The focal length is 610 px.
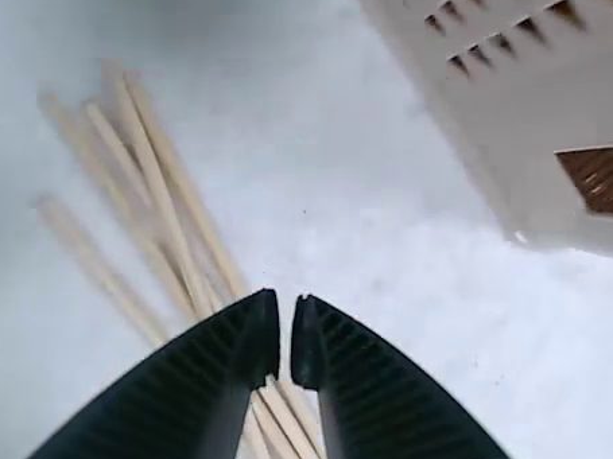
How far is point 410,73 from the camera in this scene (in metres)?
0.231

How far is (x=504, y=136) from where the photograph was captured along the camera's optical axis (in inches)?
8.02

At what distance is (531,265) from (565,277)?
15 mm

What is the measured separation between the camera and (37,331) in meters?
0.220

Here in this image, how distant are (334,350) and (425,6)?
0.129 meters

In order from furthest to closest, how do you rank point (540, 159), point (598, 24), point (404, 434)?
1. point (540, 159)
2. point (598, 24)
3. point (404, 434)

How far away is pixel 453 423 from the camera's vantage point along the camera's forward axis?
0.093 metres

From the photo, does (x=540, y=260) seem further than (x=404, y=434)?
Yes

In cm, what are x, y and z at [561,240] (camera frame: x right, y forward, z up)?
(9.1, 21.8, -0.4)

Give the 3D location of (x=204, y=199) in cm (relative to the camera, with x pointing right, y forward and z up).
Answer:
(-3.8, 22.4, 1.1)

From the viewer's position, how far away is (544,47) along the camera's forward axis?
0.154 metres

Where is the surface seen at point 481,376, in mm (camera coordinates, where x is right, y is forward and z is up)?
(70, 245, -58)

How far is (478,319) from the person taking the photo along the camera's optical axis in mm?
243

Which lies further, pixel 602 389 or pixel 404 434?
pixel 602 389

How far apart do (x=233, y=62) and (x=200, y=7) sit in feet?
0.075

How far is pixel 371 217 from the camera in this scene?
0.767ft

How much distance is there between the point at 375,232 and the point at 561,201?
0.222 feet

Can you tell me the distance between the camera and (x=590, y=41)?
138 mm

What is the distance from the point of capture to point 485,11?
0.546ft

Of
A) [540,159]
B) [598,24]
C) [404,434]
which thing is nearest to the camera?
[404,434]

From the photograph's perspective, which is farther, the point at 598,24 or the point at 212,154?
the point at 212,154

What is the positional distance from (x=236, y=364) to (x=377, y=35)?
0.159 m

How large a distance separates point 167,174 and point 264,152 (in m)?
0.036
